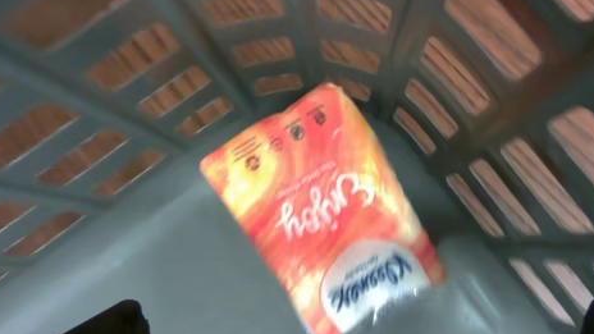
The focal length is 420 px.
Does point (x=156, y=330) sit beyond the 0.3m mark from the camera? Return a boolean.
False
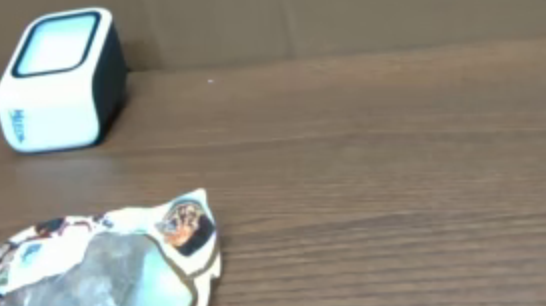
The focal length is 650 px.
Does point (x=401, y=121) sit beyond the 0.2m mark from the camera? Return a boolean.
True
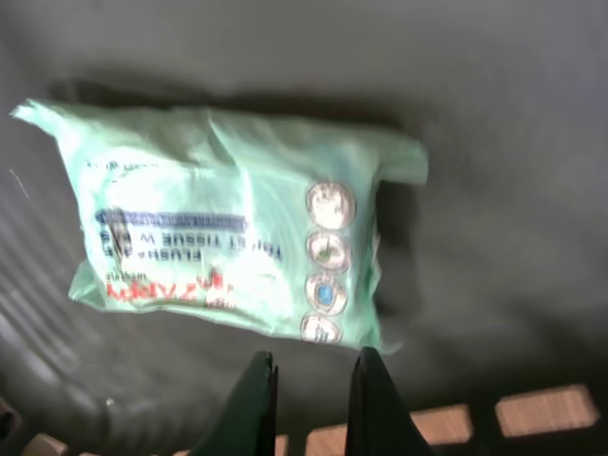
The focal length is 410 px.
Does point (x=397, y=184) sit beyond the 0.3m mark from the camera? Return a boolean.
False
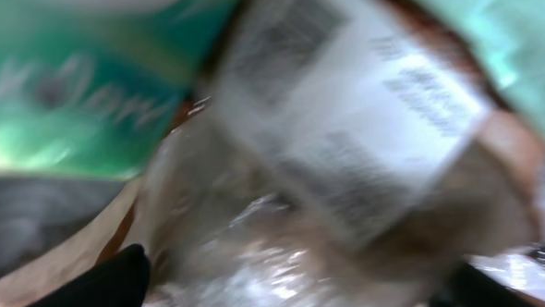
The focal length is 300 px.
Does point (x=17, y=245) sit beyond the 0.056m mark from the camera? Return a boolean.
True
